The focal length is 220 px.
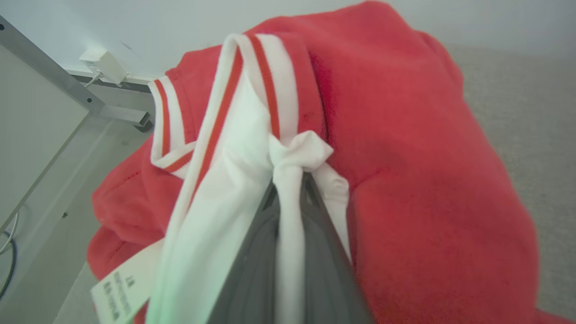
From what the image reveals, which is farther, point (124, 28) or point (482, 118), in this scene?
point (124, 28)

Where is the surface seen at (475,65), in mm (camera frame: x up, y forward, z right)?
(86, 167, 148)

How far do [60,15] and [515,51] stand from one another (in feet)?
2.855

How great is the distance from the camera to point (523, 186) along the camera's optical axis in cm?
11.6

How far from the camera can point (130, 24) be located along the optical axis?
46.7 centimetres

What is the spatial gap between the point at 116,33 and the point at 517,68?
734mm

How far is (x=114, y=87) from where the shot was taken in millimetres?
708

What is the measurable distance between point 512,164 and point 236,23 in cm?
45.5

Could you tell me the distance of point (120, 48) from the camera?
0.539 m

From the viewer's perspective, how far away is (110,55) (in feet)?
1.879

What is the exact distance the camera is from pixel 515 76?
0.157 m

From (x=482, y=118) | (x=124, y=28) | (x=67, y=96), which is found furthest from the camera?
(x=67, y=96)

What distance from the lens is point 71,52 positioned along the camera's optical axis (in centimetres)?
58.8

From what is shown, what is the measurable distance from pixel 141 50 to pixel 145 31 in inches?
2.85

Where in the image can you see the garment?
[405,157]

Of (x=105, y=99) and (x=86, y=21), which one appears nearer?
(x=86, y=21)

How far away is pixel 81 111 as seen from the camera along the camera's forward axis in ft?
2.039

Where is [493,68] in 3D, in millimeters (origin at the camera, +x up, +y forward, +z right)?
(82, 163, 161)
